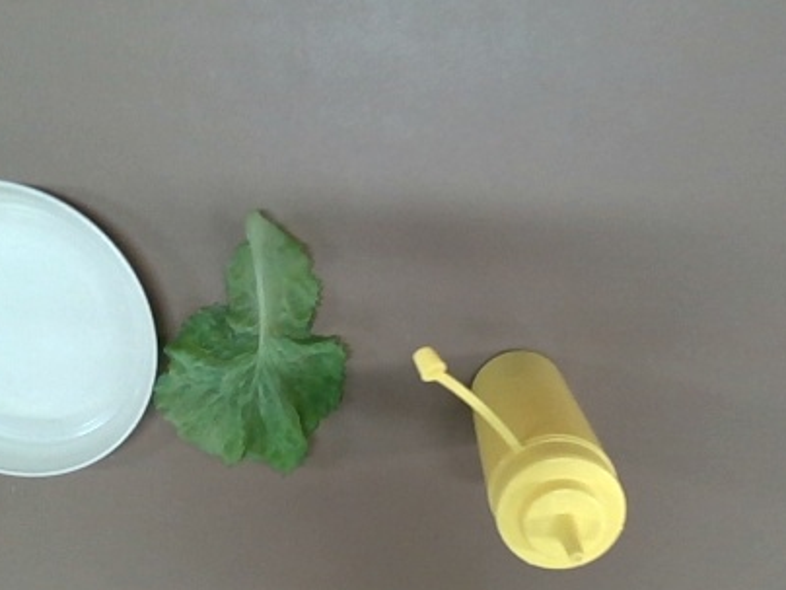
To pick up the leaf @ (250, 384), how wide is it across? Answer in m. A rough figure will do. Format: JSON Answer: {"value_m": 0.11}
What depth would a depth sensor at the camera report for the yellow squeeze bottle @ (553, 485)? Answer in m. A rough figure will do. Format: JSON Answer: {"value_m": 0.34}
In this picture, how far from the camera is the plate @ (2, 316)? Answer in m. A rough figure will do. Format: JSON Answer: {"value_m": 0.50}
